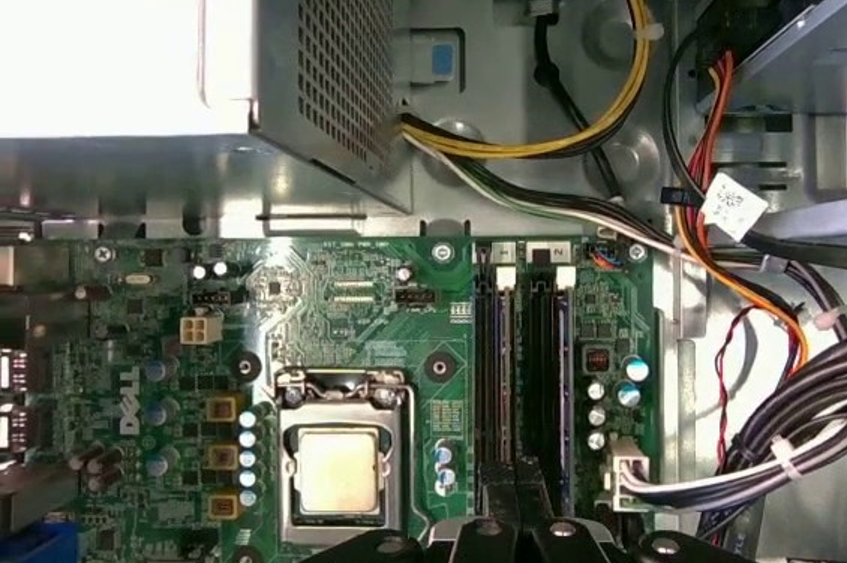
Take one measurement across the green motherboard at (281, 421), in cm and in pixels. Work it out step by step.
Real size ≈ 23.3 cm
Opposite edges: (49, 424), (655, 418)
Size in pixels = √((655 - 49)² + (424 - 418)²) = 606 px
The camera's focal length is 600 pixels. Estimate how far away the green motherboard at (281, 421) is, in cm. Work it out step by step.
Depth = focal length × real size / size in pixels = 600 × 23.3 / 606 = 23.1 cm
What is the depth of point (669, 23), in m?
0.23
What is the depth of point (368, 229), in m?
0.23
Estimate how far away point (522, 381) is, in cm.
21.8
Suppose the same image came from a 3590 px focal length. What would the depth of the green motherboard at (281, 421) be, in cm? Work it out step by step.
Depth = focal length × real size / size in pixels = 3590 × 23.3 / 606 = 138.0 cm
